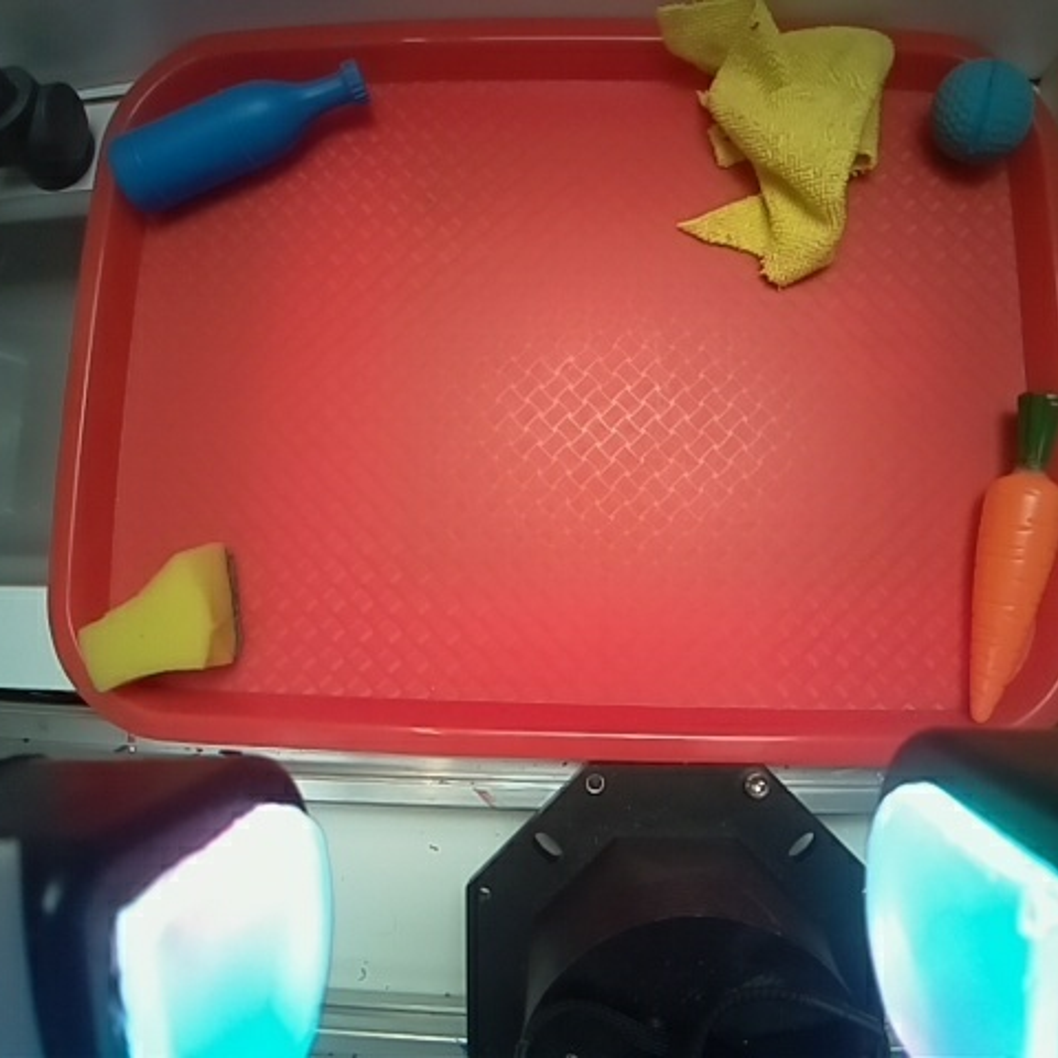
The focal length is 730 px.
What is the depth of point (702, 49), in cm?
28.4
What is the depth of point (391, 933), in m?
0.282
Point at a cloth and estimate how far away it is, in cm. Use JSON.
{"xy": [790, 133], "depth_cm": 27.2}
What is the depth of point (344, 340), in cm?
30.3
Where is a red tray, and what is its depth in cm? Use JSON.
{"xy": [560, 728], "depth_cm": 27.1}
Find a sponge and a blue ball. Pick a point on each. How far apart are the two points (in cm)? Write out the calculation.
Sponge: at (168, 622), depth ~ 27.0 cm
Blue ball: at (981, 106), depth ~ 26.7 cm
Difference in the image plane ~ 37.1 cm
Depth difference = 27.0 - 26.7 = 0.3 cm
Total distance = sqrt(difference in the image plane**2 + depth difference**2) = sqrt(37.1**2 + 0.3**2) = 37.1 cm
